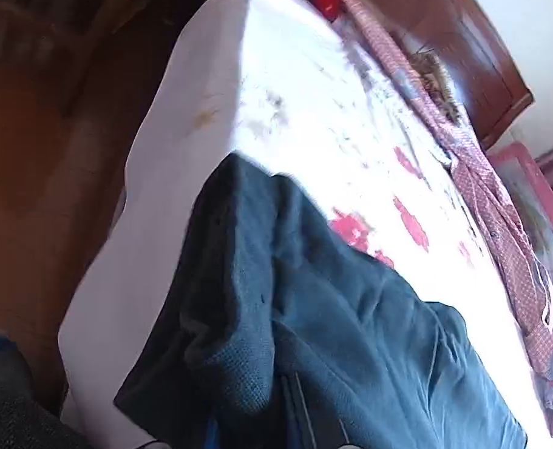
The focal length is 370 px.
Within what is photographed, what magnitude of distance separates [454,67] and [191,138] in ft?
6.61

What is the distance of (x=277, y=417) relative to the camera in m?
0.10

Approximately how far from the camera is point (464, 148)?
3.879 ft

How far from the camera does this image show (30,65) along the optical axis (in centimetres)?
79.9

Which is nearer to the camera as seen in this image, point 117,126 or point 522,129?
point 117,126

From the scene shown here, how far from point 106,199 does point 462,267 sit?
741 millimetres

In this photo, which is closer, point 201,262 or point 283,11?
point 201,262

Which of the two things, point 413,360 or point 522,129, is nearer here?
point 413,360

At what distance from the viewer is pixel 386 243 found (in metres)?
0.38

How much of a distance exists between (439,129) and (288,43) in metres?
0.79

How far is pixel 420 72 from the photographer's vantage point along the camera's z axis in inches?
58.35

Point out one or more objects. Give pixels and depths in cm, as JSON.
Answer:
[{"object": "rumpled pink quilt", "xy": [493, 201], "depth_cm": 111.1}]

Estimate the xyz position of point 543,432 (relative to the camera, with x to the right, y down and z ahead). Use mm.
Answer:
(726, 494, 682)

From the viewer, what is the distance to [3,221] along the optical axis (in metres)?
0.58

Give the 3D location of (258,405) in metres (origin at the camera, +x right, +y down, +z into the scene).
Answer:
(-0.005, 0.051, 0.096)

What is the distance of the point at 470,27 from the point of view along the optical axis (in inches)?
63.58

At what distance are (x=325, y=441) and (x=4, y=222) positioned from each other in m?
0.73

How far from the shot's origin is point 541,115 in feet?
6.74
